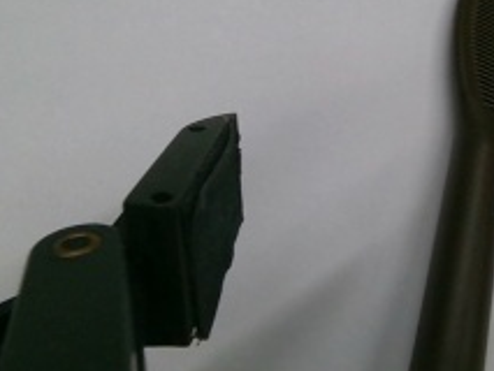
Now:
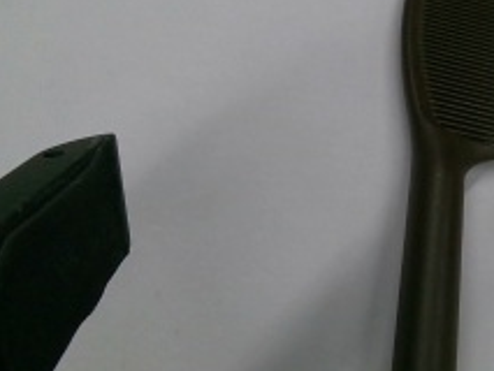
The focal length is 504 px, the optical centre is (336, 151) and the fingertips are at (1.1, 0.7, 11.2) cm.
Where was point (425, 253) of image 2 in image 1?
[466, 217]
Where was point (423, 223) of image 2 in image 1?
[465, 189]
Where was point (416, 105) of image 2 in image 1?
[464, 84]
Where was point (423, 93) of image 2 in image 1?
[472, 76]
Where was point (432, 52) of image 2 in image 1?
[483, 41]
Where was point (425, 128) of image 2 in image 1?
[472, 105]
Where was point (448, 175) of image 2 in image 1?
[493, 148]
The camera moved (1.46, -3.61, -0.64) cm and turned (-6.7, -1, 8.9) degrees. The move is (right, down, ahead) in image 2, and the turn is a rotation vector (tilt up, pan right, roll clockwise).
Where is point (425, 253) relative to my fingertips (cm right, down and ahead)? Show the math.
Same point in image 1: (466, 217)
Lens distortion: small
Without the rotation = (466, 217) rotated by (6.7, 1, -8.9) degrees = (479, 137)
Disparity in y = 137 - 253 = -116 px
Pixels from centre = 137 - 151 = -14 px
Depth = (focal length · move down - pixels from centre · move ahead) / disparity = (504 · (-3.61) - (-14) · (-0.64)) / (-116) = (-1819.44 - 8.96) / (-116) = -1828.4 / (-116) = 15.8 cm
Right of the camera = (x - centre x) · depth / focal length = (425 - 336) · 15.8 / 504 = 2.8 cm
Down from the camera = (y - centre y) · depth / focal length = (253 - 151) · 15.8 / 504 = 3.2 cm
Offset = (right, down, depth) - fingertips = (2.8, 3.2, 15.8) - (1.1, 0.7, 11.2) = (1.7, 2.5, 4.6) cm
Between the fingers? no
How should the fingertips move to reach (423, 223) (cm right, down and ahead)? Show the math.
Same point in image 1: (465, 189)
Lens distortion: small
Without the rotation = (465, 189) rotated by (6.7, 1, -8.9) degrees = (474, 109)
Disparity in y = 109 - 223 = -114 px
Pixels from centre = 109 - 151 = -42 px
Depth = (focal length · move down - pixels from centre · move ahead) / disparity = (504 · (-3.61) - (-42) · (-0.64)) / (-114) = (-1819.44 - 26.88) / (-114) = -1846.32 / (-114) = 16.2 cm
Right of the camera = (x - centre x) · depth / focal length = (423 - 336) · 16.2 / 504 = 2.8 cm
Down from the camera = (y - centre y) · depth / focal length = (223 - 151) · 16.2 / 504 = 2.3 cm
Offset = (right, down, depth) - fingertips = (2.8, 2.3, 16.2) - (1.1, 0.7, 11.2) = (1.7, 1.6, 5.0) cm
Between the fingers? no
